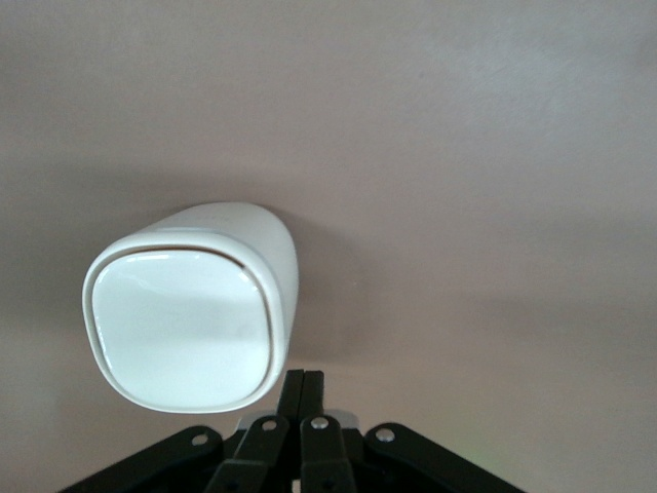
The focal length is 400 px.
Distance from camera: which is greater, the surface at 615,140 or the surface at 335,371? the surface at 335,371
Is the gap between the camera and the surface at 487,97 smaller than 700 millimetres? yes
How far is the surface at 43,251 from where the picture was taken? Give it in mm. approximately 379 millimetres
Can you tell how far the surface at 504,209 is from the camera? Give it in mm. approximately 355 millimetres
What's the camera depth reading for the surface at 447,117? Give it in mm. approximately 333 millimetres
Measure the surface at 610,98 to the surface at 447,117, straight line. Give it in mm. approximately 135 millimetres
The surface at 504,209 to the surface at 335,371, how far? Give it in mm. approximately 231 millimetres
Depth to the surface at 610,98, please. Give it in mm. approximately 325 millimetres
